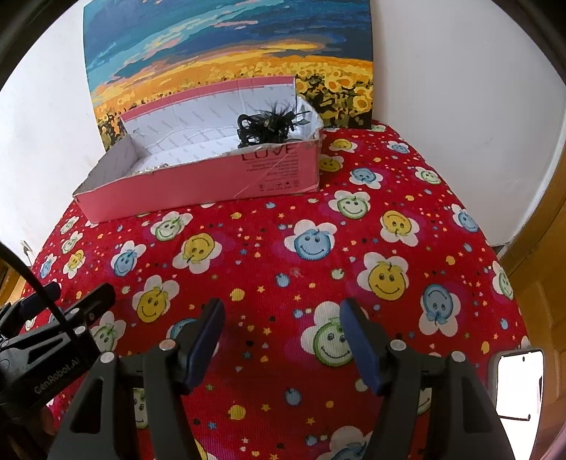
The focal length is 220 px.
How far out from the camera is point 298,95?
291 millimetres

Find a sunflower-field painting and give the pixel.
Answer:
(229, 54)

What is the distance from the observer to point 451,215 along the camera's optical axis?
16.9 centimetres

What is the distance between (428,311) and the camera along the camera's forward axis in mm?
113

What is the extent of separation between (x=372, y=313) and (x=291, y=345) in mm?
52

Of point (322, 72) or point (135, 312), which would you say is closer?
point (135, 312)

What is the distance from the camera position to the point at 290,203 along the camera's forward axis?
0.622 ft

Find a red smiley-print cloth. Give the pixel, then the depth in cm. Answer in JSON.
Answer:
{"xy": [265, 268], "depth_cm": 14.9}

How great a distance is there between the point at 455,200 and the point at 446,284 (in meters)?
0.117

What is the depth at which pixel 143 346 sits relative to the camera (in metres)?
0.108

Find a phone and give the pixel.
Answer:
(516, 384)

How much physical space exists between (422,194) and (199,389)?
24.5 cm

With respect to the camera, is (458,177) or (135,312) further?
(458,177)

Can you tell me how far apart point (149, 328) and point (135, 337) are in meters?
0.013

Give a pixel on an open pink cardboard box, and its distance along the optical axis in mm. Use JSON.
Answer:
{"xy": [192, 180], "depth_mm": 177}

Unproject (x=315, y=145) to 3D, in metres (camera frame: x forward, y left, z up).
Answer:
(0.170, -0.026, 0.068)

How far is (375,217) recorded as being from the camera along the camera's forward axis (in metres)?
0.174

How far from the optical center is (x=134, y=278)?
0.147 m

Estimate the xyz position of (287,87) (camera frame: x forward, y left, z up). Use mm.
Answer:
(255, -6, 192)

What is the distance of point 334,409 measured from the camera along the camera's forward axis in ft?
0.268

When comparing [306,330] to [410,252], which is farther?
[410,252]
